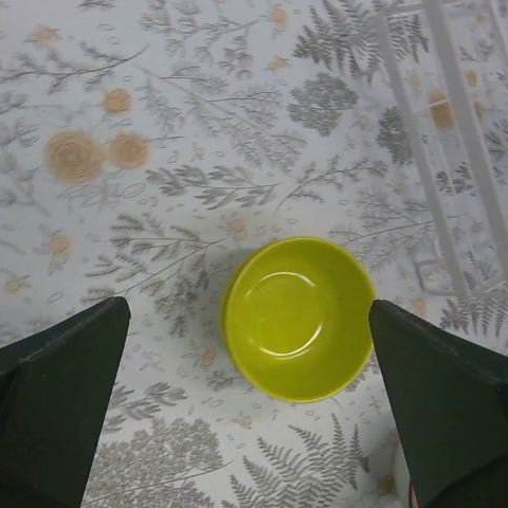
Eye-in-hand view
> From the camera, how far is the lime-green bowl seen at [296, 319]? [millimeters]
That's 328 mm.
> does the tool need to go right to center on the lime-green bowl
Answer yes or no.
yes
